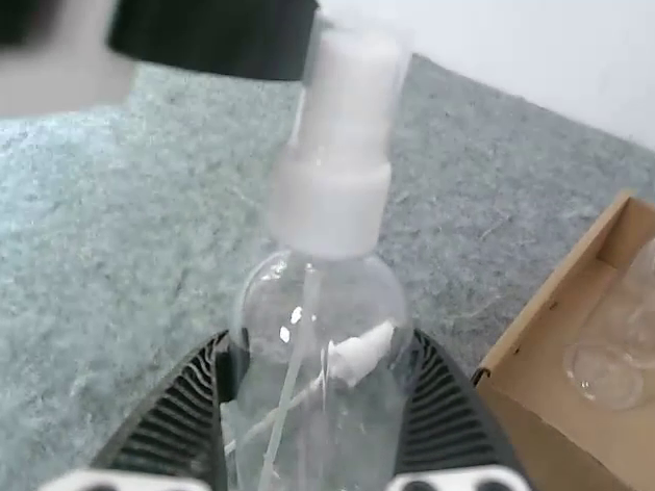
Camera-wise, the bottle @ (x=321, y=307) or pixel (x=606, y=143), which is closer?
The bottle @ (x=321, y=307) is closer to the camera.
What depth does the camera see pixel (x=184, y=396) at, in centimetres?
9.9 centimetres or so.
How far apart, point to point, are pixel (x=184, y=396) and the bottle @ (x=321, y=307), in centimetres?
Somewhere around 3.6 centimetres.
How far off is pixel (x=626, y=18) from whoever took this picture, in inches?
About 12.9 inches from the camera.
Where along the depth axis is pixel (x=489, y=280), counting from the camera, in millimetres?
Looks like 270 millimetres.
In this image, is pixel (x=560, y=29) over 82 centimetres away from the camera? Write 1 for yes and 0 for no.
0
